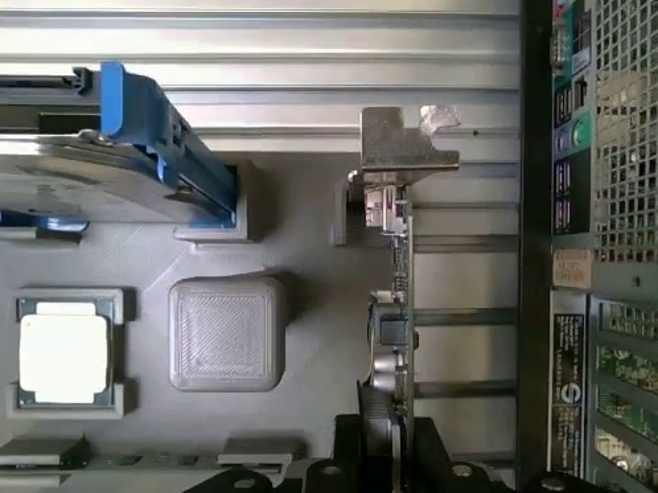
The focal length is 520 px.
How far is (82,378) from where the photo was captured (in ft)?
0.840

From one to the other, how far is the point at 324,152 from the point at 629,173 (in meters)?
0.144

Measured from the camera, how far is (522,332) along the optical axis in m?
0.261

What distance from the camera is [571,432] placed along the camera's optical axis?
25.7cm

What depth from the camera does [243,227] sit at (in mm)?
235

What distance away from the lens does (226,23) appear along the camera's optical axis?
0.933 feet

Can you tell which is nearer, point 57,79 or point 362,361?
point 57,79

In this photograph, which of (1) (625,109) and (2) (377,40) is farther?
(2) (377,40)

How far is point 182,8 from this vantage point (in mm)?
285

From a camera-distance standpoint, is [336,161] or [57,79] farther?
[336,161]

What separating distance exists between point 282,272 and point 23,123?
0.532ft

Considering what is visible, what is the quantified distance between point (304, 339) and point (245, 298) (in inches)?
5.67

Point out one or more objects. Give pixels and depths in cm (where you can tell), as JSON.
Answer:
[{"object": "gpu", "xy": [401, 296]}, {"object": "grey holder tray", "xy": [308, 231], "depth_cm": 27.5}]

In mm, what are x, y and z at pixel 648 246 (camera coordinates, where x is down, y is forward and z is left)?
(0, 183, -115)

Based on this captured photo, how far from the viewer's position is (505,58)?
28.1cm

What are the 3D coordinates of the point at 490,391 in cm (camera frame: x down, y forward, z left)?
(7.9, 27.5, -8.8)

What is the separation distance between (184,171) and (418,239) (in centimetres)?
15.1

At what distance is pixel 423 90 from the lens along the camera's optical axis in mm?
281
